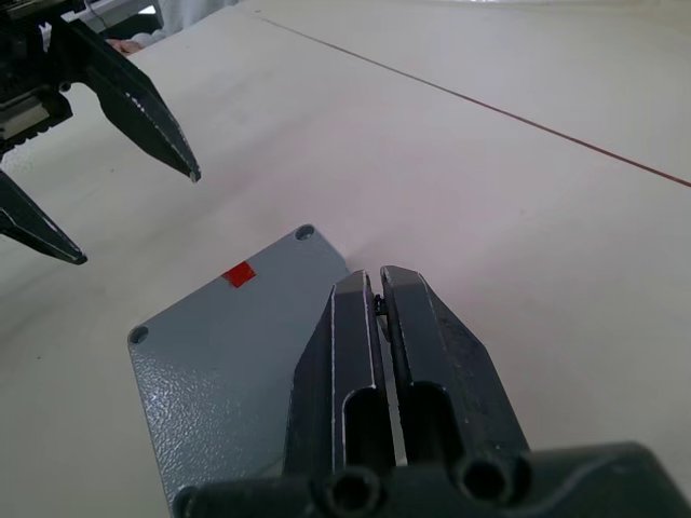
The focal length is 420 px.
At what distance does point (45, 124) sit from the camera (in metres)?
0.17

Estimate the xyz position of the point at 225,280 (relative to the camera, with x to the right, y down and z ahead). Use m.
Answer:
(-0.042, 0.007, 0.144)

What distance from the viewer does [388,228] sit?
0.21 metres

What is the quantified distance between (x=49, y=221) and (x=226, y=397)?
0.08m

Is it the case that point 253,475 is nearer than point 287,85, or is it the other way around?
point 253,475

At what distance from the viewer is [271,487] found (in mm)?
51

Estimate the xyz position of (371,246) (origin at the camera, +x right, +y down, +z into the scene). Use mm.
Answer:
(12, -7, 208)

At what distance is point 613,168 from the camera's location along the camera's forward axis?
213mm

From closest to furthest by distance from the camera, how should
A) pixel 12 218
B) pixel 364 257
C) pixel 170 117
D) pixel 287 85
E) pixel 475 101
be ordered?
pixel 12 218, pixel 170 117, pixel 364 257, pixel 475 101, pixel 287 85

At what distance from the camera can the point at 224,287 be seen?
141 millimetres

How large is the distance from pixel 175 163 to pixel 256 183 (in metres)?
0.11

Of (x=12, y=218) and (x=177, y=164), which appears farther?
(x=177, y=164)

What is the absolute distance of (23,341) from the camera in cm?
20.8

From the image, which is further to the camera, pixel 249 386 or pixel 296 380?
pixel 249 386

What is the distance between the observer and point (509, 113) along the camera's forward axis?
0.873ft

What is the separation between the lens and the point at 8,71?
5.84 inches

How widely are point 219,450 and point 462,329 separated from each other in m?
0.07

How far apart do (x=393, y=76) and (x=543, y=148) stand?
0.15 meters

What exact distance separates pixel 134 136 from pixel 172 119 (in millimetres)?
29

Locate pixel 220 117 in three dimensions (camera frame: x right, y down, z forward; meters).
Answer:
(-0.101, -0.114, 0.334)

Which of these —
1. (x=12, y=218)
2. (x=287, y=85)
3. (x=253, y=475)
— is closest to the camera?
(x=253, y=475)

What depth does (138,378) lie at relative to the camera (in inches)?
4.87
